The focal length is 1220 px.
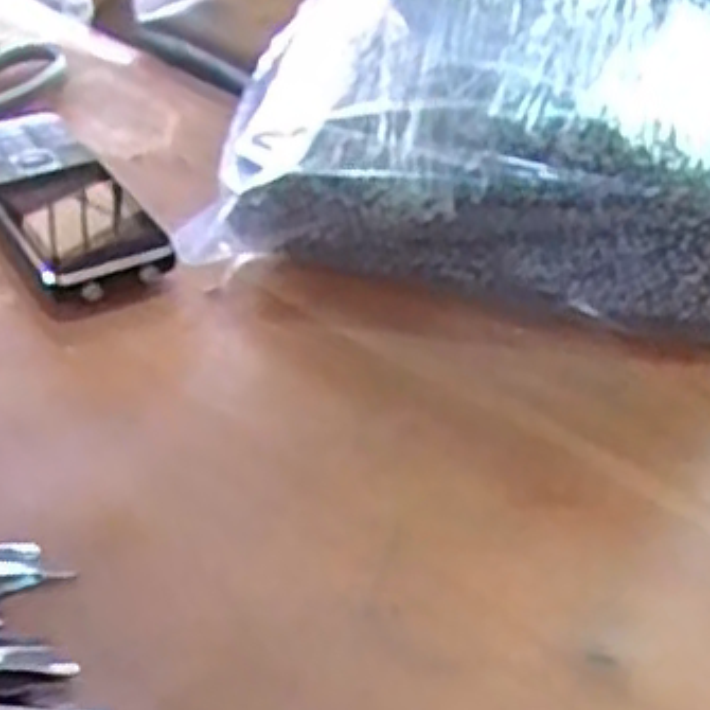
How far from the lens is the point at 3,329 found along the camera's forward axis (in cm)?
43.9

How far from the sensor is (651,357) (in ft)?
1.493

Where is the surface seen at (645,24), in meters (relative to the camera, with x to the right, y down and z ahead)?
(0.119, -0.136, 0.501)

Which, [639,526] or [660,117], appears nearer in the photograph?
[639,526]

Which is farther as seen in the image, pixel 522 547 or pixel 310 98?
pixel 310 98

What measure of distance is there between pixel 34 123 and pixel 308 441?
0.226m

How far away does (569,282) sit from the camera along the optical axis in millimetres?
454

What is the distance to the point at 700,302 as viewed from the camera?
445 millimetres

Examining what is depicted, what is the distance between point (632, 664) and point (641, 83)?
223 millimetres

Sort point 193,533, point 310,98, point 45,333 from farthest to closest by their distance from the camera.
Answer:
point 310,98 → point 45,333 → point 193,533

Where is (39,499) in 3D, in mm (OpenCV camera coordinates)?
(-96, 44, 368)

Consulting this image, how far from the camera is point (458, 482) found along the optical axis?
0.392m

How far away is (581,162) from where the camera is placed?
1.408 feet

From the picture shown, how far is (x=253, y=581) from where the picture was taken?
1.157 ft

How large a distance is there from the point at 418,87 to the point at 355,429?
0.141m

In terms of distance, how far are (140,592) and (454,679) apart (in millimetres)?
92

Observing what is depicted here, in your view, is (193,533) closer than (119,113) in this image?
Yes

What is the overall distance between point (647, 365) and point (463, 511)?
113 mm

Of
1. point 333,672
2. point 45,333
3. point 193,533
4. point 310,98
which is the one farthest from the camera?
point 310,98

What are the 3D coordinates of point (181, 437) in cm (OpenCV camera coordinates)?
(-5.6, 2.7, 39.3)

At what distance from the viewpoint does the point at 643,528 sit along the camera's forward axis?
1.263ft

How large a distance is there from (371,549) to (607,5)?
280 mm

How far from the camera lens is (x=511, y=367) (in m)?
0.445
